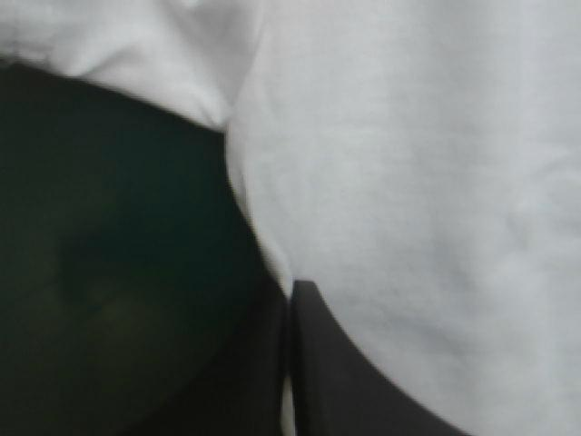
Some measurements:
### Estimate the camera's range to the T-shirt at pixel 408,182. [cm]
Depth: 13.2cm.

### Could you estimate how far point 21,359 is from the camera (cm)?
It's roughly 11.7cm from the lens.

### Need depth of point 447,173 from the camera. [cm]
Somewhere near 13.3cm.

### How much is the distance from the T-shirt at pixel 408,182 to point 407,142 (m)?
Estimated: 0.012m.

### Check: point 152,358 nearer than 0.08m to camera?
no

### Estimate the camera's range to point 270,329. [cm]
Its depth is about 9.1cm.

